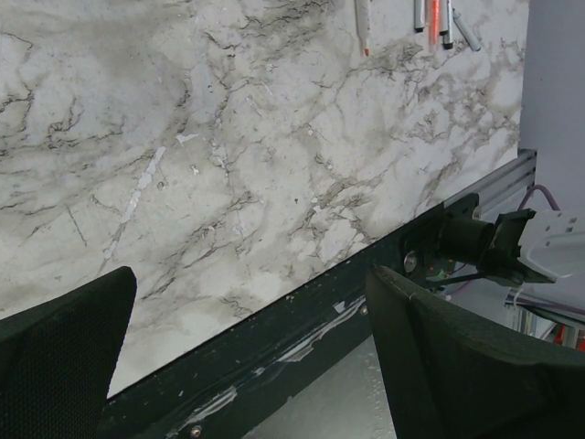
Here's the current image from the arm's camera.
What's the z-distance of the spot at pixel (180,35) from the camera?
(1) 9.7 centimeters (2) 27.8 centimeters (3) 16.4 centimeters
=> 2
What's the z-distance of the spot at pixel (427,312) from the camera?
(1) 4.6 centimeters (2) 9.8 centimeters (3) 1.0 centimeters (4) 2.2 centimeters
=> 2
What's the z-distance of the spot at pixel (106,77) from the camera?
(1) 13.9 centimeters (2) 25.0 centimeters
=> 2
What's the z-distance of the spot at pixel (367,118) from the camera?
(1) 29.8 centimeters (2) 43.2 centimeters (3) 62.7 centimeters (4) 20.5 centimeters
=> 2
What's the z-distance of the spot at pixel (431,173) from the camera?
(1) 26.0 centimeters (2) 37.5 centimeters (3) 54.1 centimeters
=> 3
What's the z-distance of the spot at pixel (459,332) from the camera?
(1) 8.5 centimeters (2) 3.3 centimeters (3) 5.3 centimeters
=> 1
